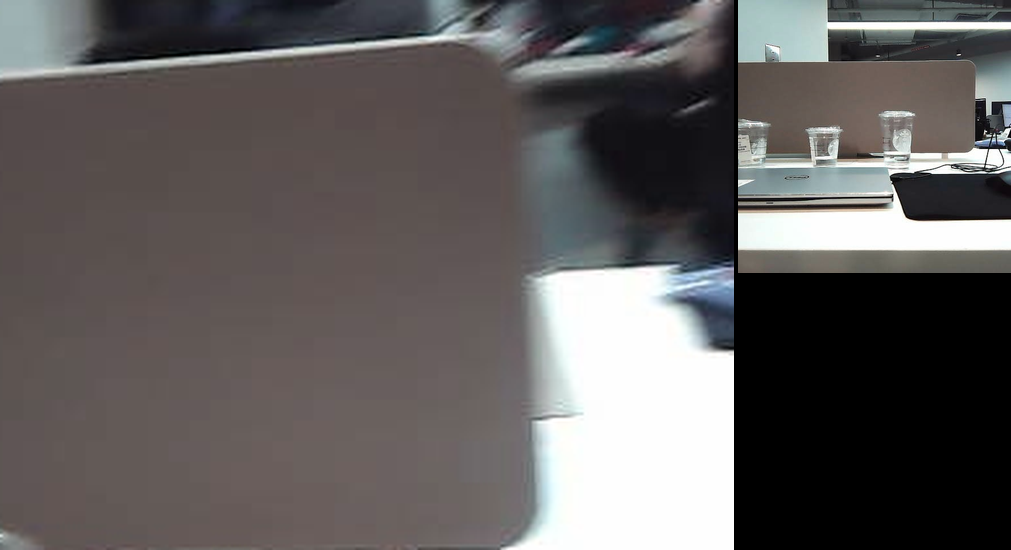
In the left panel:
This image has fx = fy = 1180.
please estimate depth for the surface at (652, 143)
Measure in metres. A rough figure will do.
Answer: 3.26 metres
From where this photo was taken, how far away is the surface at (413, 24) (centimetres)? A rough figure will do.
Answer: 411 centimetres
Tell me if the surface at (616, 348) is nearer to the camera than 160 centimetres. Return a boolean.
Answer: true
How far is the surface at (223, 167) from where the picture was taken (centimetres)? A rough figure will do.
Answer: 68 centimetres
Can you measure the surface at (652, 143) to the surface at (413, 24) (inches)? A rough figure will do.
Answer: 45 inches
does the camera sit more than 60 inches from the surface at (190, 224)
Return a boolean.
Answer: false
